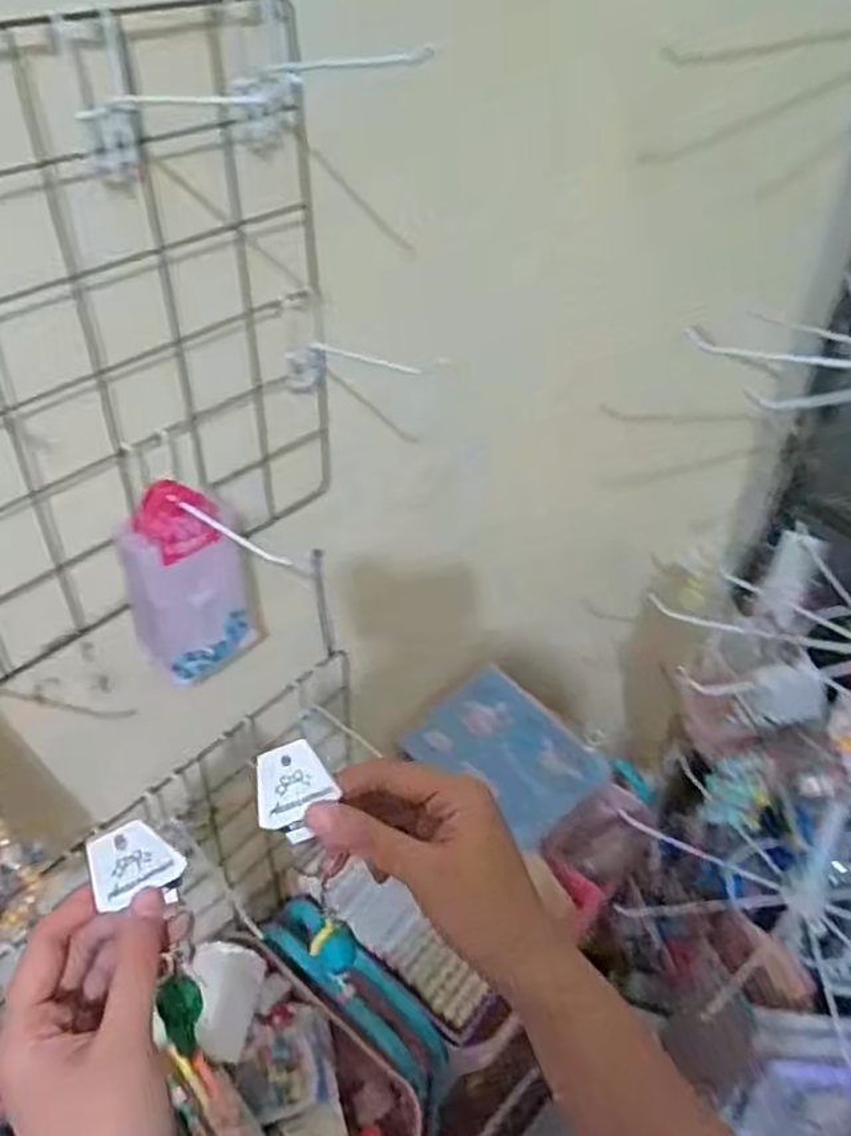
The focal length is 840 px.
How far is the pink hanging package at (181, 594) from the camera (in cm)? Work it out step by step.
Edge pixels: (164, 479), (209, 677)
Real span ≈ 14.6 cm
Apparent span = sqrt((209 - 164)^2 + (677 - 479)^2) = 203 px
Depth = focal length * real span / apparent span = 840 * 14.6 / 203 = 60.4 cm
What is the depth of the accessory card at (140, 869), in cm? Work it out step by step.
Edge pixels: (87, 866), (187, 866)
Real span ≈ 4.3 cm
Apparent span = 187 - 87 = 100 px
Depth = focal length * real span / apparent span = 840 * 4.3 / 100 = 36.1 cm
